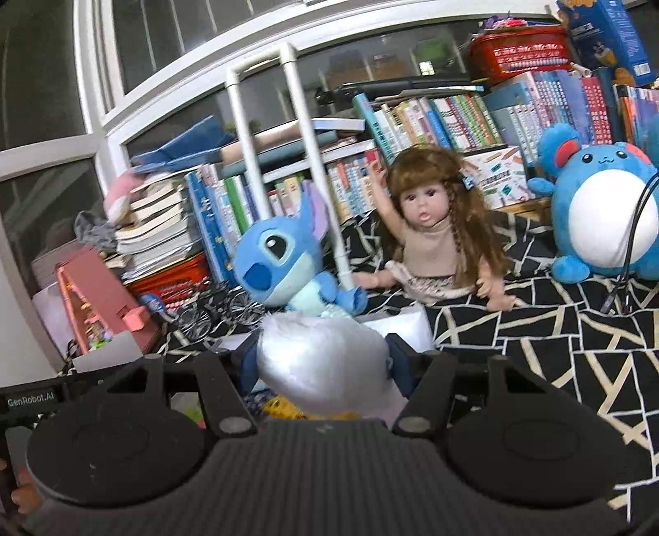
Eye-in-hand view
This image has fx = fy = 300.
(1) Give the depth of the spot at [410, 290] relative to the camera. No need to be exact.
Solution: About 0.45 m.
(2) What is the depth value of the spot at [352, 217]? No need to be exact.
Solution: About 0.50 m.
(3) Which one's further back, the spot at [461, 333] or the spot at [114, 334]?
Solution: The spot at [114, 334].
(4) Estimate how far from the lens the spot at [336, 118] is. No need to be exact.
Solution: About 0.47 m.
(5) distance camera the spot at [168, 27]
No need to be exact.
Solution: About 0.64 m.
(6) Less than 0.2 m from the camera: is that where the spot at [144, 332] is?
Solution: No.
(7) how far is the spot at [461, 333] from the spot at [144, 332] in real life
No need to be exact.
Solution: About 0.57 m.
